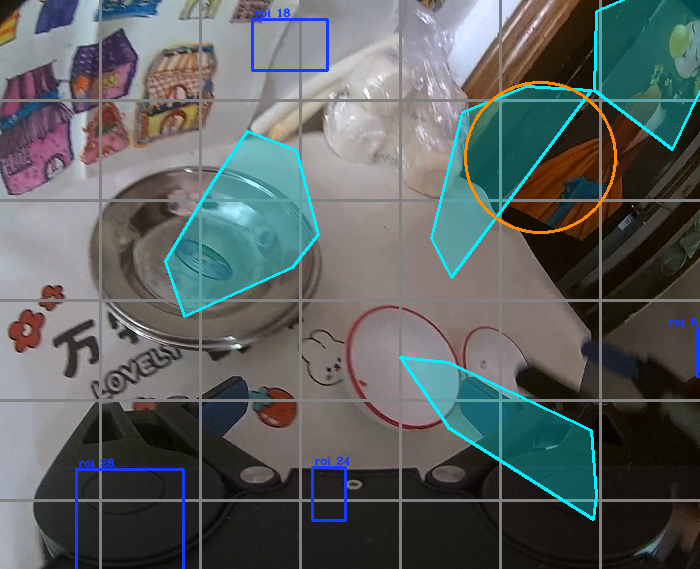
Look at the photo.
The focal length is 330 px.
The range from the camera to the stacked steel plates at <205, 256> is 22.3 cm.
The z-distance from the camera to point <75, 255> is 17.8 cm.
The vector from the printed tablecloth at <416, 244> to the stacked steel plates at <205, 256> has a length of 22.7 cm.
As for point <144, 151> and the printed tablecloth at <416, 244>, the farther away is the printed tablecloth at <416, 244>.
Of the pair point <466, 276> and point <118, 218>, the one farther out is point <466, 276>.
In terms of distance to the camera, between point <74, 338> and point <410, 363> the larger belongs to point <410, 363>.
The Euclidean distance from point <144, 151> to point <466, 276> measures 37.9 cm.
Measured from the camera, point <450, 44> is 29.2 cm away.
